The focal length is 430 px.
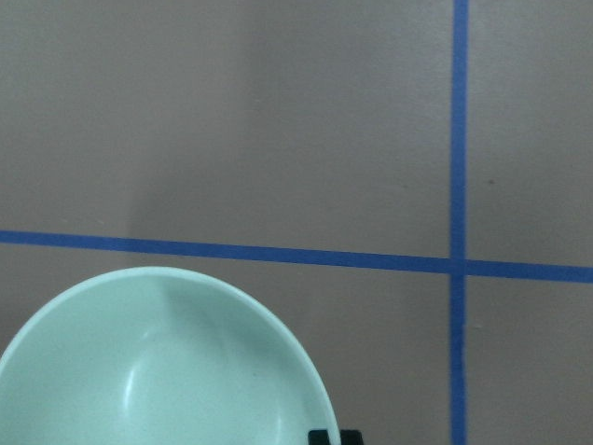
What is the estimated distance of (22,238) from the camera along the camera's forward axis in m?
0.36

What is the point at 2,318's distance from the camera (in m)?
0.35

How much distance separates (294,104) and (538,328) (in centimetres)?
22.7

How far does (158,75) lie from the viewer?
1.130ft

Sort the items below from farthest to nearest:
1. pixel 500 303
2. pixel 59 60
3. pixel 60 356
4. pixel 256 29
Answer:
1. pixel 59 60
2. pixel 256 29
3. pixel 500 303
4. pixel 60 356

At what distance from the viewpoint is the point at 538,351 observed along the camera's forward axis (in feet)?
0.90

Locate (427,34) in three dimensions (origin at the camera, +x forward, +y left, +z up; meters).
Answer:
(0.307, -0.094, 0.134)

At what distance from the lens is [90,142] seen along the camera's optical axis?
0.35 metres

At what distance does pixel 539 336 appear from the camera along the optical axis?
0.28m

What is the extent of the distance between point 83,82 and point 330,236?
243 mm

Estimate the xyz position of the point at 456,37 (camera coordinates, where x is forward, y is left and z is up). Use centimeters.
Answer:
(30.3, -11.3, 13.1)

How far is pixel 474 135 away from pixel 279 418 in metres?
0.22

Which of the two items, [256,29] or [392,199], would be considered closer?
[392,199]

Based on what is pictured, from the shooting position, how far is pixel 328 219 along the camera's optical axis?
0.31 m

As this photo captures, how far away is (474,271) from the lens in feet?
0.94

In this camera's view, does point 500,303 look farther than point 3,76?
No

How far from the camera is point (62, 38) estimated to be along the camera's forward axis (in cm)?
36.4

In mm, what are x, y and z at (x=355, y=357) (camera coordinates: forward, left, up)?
(297, -41, -93)

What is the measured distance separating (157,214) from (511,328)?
26.5 centimetres

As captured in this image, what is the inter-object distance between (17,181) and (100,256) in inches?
4.06

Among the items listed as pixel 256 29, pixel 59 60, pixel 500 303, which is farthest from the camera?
pixel 59 60

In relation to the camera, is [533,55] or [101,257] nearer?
[533,55]

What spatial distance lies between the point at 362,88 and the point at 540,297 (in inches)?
7.33
